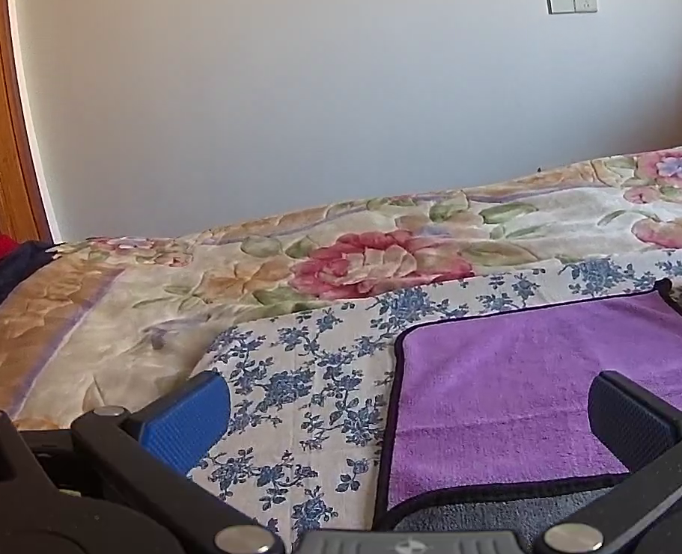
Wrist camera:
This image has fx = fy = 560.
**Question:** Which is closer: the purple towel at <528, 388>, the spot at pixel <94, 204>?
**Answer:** That would be the purple towel at <528, 388>.

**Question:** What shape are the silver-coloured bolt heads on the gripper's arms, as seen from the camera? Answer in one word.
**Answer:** Oval

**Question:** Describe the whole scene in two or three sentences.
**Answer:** A gripper with dark arms, one finger pad blue and the other dark, is seen from above its base, facing a surface covered in floral fabric. A white cloth with blue flowers lies on top, with a black-edged purple cloth over it that shows grey at the near edge. Behind is a plain pale wall with a switch or socket plate near the top and a strip of brown wood at the left.

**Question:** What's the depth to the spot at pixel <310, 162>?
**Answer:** Somewhere near 5.7 ft.

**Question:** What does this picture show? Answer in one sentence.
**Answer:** A two-fingered gripper reaches over a flowery bedspread, on which lie a white cloth with blue flowers and a purple cloth with dark edging.

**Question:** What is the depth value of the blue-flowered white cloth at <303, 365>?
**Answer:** Close to 1.7 ft.

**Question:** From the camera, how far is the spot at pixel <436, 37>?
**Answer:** About 5.1 ft.

